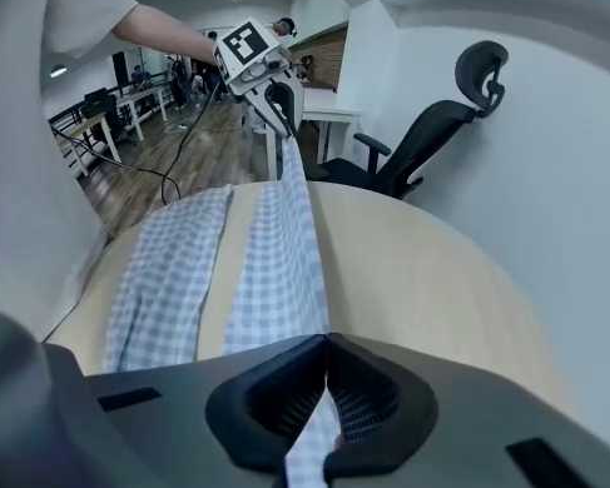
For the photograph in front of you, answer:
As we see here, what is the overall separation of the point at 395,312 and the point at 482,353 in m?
0.17

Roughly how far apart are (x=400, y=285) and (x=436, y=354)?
0.382 feet

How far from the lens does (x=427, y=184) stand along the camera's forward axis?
812mm

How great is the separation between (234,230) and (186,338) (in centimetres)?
18.8

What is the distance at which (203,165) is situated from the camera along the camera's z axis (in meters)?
1.89

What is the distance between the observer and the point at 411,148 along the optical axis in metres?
0.40

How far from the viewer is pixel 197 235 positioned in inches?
12.61

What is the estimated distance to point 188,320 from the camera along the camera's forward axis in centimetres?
22.8

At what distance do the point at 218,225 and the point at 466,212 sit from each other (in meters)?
0.88

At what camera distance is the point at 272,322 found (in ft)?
0.78

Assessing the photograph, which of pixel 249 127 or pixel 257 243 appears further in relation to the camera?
pixel 249 127

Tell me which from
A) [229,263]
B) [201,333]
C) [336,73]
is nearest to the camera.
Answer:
[201,333]

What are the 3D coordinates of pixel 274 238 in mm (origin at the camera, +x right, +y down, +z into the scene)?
(-52, -10, 326)

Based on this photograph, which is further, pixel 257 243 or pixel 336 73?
pixel 336 73

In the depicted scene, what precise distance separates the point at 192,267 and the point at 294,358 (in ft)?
0.87

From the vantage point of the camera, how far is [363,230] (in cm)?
34.9

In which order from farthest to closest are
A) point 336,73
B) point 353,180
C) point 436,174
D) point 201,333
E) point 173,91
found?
point 173,91 > point 336,73 > point 353,180 > point 436,174 > point 201,333

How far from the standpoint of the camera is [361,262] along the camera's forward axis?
303 mm

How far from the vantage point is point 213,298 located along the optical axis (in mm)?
252

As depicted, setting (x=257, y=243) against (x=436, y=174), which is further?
(x=436, y=174)

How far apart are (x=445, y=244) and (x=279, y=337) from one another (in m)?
0.36

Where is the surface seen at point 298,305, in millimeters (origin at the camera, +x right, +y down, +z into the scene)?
(-9, 82, 247)

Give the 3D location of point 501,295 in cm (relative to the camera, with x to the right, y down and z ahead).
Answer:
(38.6, 10.8, 25.8)
